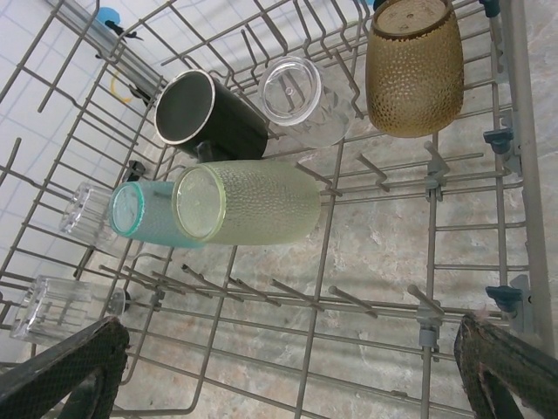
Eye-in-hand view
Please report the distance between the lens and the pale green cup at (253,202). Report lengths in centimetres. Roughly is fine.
Estimated at 25 centimetres.

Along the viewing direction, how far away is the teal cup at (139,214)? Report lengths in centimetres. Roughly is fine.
32 centimetres from the camera.

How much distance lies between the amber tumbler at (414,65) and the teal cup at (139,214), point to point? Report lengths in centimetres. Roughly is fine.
About 26 centimetres, straight-line.

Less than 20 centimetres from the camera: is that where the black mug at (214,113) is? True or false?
False.

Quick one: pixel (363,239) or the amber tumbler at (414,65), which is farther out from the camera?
My answer is pixel (363,239).

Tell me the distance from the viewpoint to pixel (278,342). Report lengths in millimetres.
Maybe 321 millimetres.

